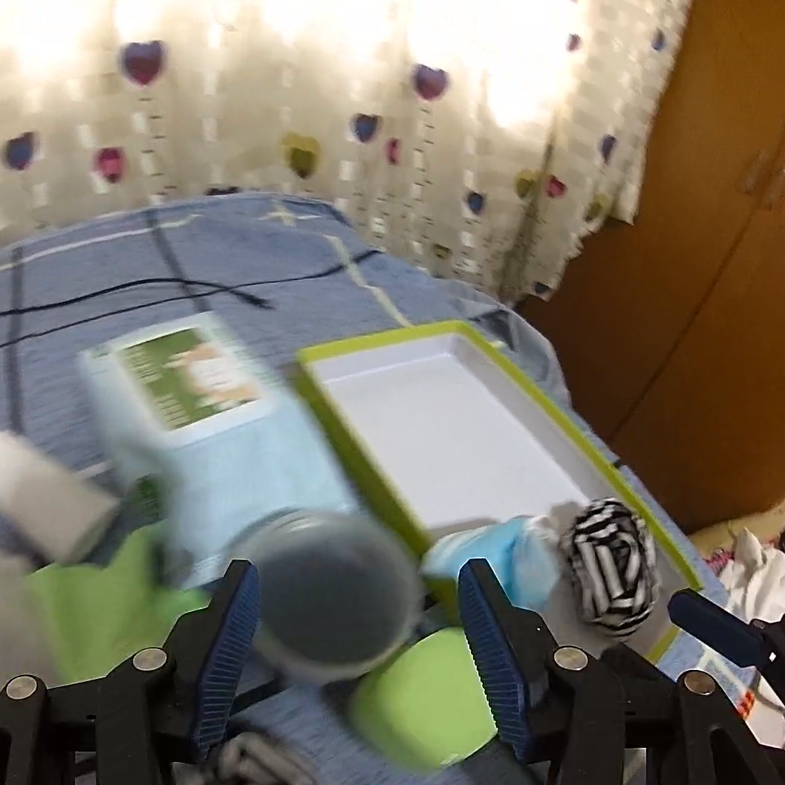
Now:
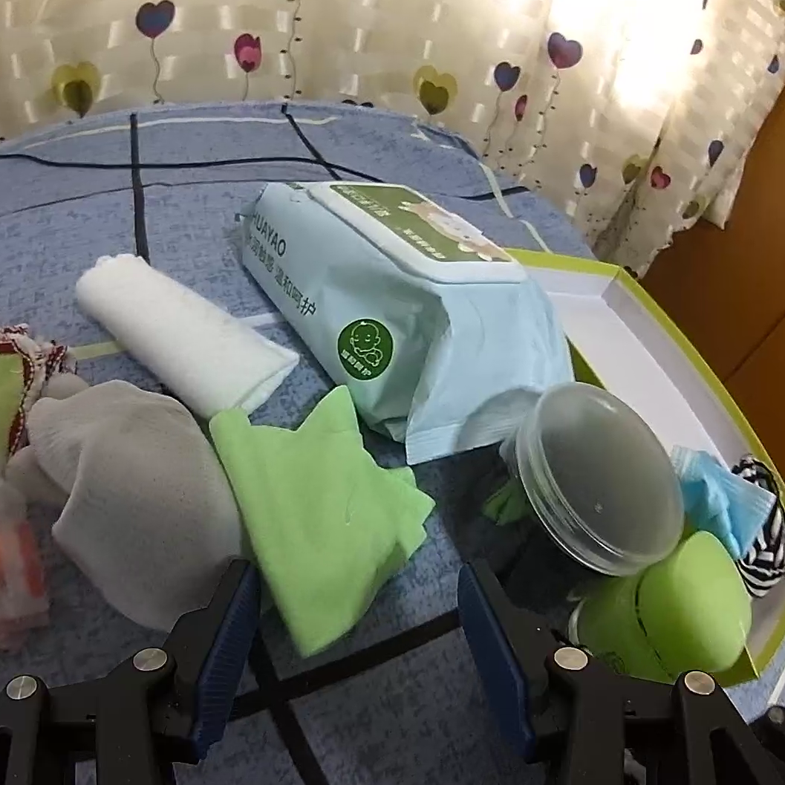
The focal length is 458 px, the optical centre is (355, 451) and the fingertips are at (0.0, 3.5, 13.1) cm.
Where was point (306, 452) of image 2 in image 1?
[100, 594]
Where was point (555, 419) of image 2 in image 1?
[264, 556]
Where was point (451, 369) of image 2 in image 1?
[191, 519]
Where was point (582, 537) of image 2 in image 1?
[291, 658]
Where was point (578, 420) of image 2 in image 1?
[287, 552]
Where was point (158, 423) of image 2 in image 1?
[7, 584]
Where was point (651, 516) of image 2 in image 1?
[379, 623]
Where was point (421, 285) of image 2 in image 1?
[159, 453]
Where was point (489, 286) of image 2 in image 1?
[230, 434]
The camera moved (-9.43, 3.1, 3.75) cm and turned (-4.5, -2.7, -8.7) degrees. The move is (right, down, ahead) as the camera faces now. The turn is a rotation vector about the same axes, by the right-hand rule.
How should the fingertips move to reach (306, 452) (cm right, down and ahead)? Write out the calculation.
Match in image 1: (100, 594)
Lens distortion: too large to triangulate
Depth ≈ 13.8 cm
Right of the camera = (x − centre x) × depth ÷ focal length = (306 − 355) × 13.8 ÷ 458 = -1.5 cm
Down from the camera = (y − centre y) × depth ÷ focal length = (452 − 451) × 13.8 ÷ 458 = 0.0 cm
From the fingertips = (right, down, depth) − fingertips = (-1.5, 0.0, 13.8) − (0.0, 3.5, 13.1) = (-1.5, -3.5, 0.7) cm
Between the fingers? no
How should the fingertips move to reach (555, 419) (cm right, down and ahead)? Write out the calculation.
Match in image 1: (264, 556)
Lens distortion: small
With the camera's turn undone = (264, 556) rotated by (4.5, 2.7, 8.7) degrees = (275, 505)
Shift in x = 275 − 555 = -280 px
Pixels from centre = 275 − 355 = -80 px
Depth = (focal length × move right − pixels from centre × move ahead) ÷ shift = (458 × (-9.43) − (-80) × 3.75) ÷ (-280) = (-4318.94 − (-300)) ÷ (-280) = -4018.94 ÷ (-280) = 14.4 cm
Right of the camera ≈ 6.7 cm
Down from the camera ≈ -1.1 cm
From the fingertips = (right, down, depth) − fingertips = (6.7, -1.1, 14.4) − (0.0, 3.5, 13.1) = (6.7, -4.6, 1.3) cm
Between the fingers? no
